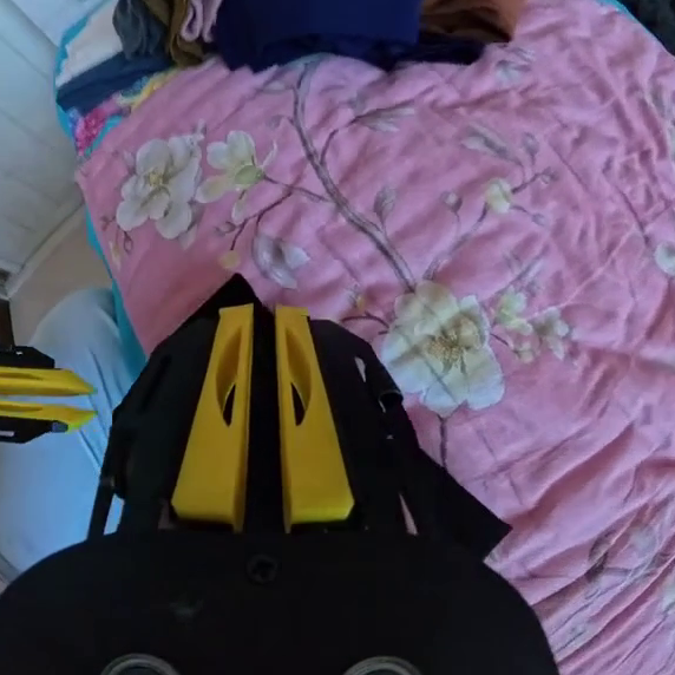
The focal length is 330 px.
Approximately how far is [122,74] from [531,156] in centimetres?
51.4

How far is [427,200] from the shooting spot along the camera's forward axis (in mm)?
239

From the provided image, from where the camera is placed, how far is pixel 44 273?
1.043m

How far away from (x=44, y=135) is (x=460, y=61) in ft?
3.923

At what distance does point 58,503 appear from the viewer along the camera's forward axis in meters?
0.234

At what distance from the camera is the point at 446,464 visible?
0.729 ft

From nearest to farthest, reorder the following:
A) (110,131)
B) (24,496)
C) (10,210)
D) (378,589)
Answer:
(378,589) → (24,496) → (110,131) → (10,210)

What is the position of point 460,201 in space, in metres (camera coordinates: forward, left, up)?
(0.237, -0.098, 0.101)

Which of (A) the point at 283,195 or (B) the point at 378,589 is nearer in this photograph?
(B) the point at 378,589

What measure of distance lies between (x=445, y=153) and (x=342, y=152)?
0.086 m

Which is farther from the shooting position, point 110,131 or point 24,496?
point 110,131

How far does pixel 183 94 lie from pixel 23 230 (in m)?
1.262

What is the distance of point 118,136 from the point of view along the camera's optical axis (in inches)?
11.92

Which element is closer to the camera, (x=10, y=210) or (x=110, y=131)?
(x=110, y=131)

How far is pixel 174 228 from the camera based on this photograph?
0.271 m

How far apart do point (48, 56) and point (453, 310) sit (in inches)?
45.41

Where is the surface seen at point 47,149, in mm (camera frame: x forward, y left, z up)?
(706, 946, 633)

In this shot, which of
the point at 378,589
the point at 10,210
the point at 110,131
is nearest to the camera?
the point at 378,589

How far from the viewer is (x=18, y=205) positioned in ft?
2.581

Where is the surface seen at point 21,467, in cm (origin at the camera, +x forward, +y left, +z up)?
(22.5, 31.6, -14.8)

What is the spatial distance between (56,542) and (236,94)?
504 millimetres

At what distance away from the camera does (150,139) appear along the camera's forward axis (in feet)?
0.944

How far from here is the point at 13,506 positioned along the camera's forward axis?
0.679 feet
